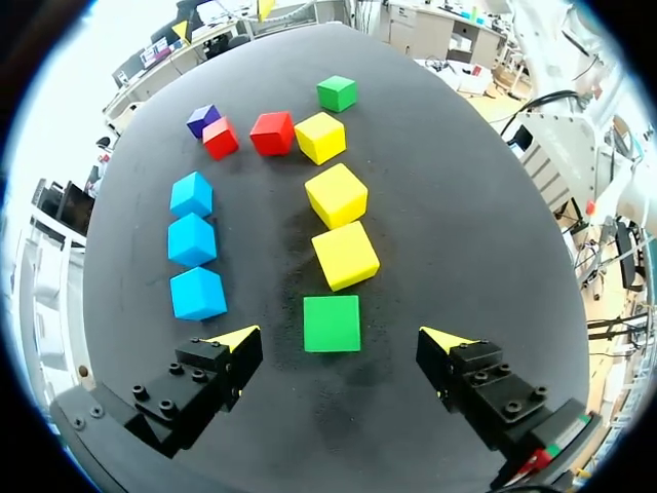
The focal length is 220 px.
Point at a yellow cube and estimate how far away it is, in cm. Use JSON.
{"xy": [345, 252], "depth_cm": 12.1}
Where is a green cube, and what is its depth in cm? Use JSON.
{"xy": [332, 318], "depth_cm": 11.1}
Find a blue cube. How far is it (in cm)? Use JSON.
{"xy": [197, 290], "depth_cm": 11.9}
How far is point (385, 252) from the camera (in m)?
0.151
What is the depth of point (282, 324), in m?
0.140
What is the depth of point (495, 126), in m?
1.198
